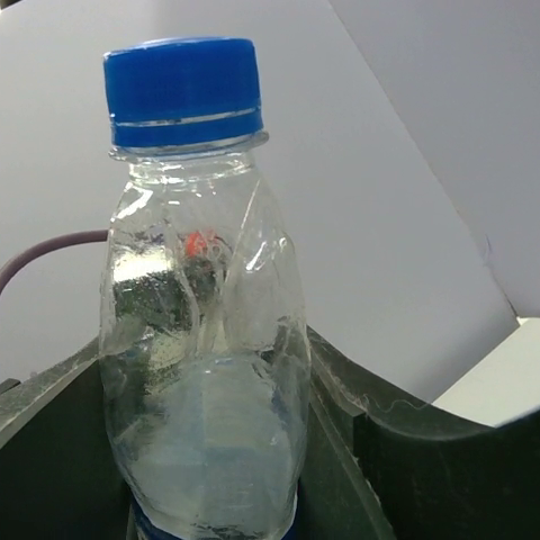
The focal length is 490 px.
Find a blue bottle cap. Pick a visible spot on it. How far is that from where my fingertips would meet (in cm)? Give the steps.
Where the fingertips would meet: pixel (212, 329), depth ≈ 14.9 cm
Blue bottle cap: pixel (185, 79), depth ≈ 8.3 cm
Ahead = object depth - fingertip depth = 8.3 - 14.9 = -6.6 cm
Right of the fingertips ≈ -0.3 cm
Down from the fingertips ≈ -5.0 cm
Distance = √(ahead² + right² + down²) = √((-6.6)² + (-0.3)² + (-5.0)²) = 8.3 cm
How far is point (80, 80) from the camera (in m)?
0.766
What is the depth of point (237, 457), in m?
0.092
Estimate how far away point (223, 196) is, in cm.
9.0
